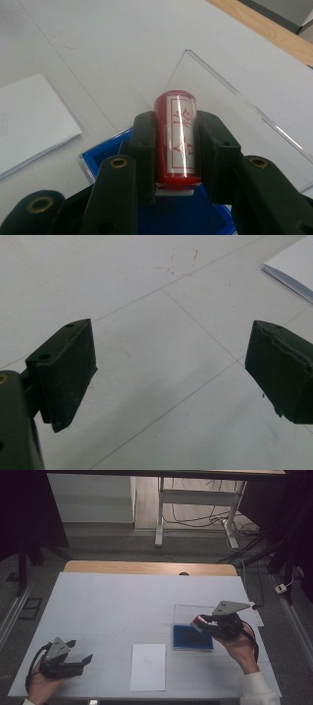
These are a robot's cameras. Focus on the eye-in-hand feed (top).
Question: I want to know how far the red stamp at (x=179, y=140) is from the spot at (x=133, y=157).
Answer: 2.4 centimeters

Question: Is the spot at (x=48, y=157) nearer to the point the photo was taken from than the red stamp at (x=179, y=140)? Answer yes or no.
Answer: no

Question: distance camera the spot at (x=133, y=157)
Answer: 7.6 centimeters

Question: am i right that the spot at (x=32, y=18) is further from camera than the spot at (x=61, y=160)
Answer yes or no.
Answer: yes

